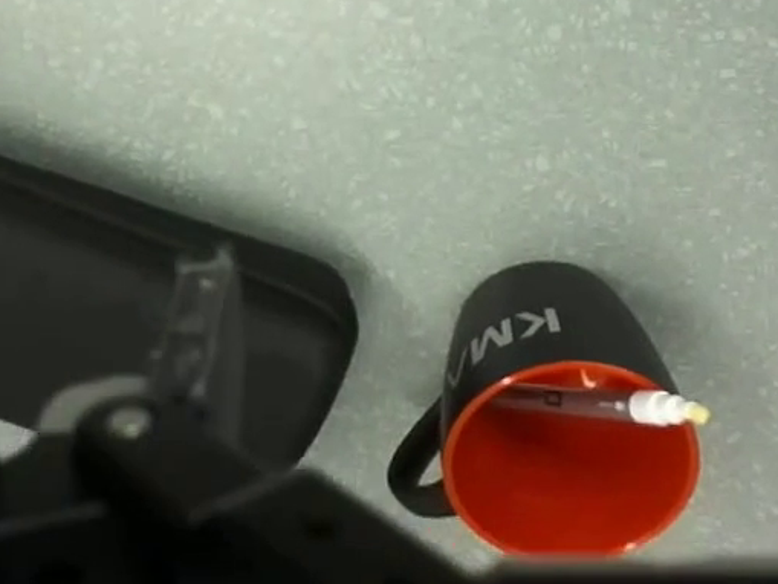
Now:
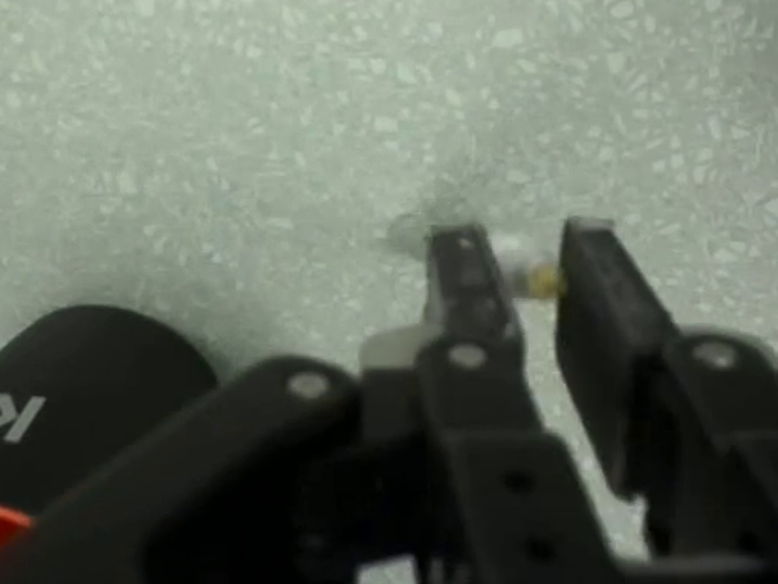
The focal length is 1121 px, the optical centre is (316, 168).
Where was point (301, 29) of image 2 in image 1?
[665, 22]
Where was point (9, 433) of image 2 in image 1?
[550, 328]
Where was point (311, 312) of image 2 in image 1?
[683, 226]
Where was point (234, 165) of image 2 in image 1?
[621, 130]
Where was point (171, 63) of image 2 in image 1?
[574, 68]
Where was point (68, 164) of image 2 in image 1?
[498, 160]
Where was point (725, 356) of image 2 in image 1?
on the gripper
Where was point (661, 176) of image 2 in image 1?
out of view
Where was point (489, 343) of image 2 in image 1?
on the gripper
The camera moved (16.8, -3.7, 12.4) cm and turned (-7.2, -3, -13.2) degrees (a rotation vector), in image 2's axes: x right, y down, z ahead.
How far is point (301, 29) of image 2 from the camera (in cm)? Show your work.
Match in image 1: (665, 22)
Lens distortion: small
With the camera's turn undone = (665, 22) rotated by (7.2, 3, 13.2) degrees = (780, -32)
Parallax in x = 780 − 301 = 479 px
Pixels from centre = 780 − 316 = 464 px
Depth = (focal length × move right − pixels from centre × move ahead) / parallax = (1121 × 16.8 − 464 × 12.4) / 479 = (18832.8 − 5753.6) / 479 = 13079.2 / 479 = 27.3 cm
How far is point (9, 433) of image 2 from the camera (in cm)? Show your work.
Match in image 1: (550, 328)
Lens distortion: small
With the camera's turn undone = (550, 328) rotated by (7.2, 3, 13.2) degrees = (581, 244)
Parallax in x = 581 − 9 = 572 px
Pixels from centre = 581 − 316 = 265 px
Depth = (focal length × move right − pixels from centre × move ahead) / parallax = (1121 × 16.8 − 265 × 12.4) / 572 = (18832.8 − 3286) / 572 = 15546.8 / 572 = 27.2 cm
